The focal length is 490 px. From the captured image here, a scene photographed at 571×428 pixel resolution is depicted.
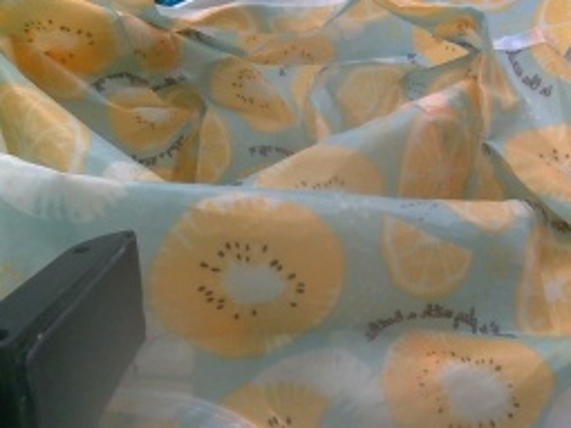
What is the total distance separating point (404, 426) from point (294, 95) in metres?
0.17

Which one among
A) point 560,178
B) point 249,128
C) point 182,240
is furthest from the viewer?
point 249,128

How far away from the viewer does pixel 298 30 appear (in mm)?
239

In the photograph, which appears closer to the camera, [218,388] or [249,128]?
[218,388]

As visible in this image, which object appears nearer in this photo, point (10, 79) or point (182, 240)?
point (182, 240)

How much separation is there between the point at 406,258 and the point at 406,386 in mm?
38

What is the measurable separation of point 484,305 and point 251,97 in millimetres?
152

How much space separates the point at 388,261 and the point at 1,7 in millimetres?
179

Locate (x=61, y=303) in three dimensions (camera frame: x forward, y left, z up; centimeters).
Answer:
(7.3, 3.3, -1.3)

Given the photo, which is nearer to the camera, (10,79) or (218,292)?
(218,292)

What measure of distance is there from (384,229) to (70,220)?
83 millimetres

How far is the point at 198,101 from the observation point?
0.823ft

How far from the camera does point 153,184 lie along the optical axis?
0.13 meters

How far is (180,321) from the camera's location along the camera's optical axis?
13.7 cm

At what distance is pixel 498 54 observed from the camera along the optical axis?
0.20 metres

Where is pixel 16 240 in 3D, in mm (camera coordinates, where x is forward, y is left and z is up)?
(113, 61, -6)

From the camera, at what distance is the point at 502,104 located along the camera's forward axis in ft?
0.63

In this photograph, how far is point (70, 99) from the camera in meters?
0.22

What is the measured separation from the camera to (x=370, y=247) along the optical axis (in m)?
0.14

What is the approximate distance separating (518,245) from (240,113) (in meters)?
0.15

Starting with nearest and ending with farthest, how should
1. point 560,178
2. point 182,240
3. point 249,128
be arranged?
point 182,240
point 560,178
point 249,128

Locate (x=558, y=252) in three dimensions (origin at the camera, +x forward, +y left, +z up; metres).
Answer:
(0.173, -0.101, -0.014)

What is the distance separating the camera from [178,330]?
13.9 cm
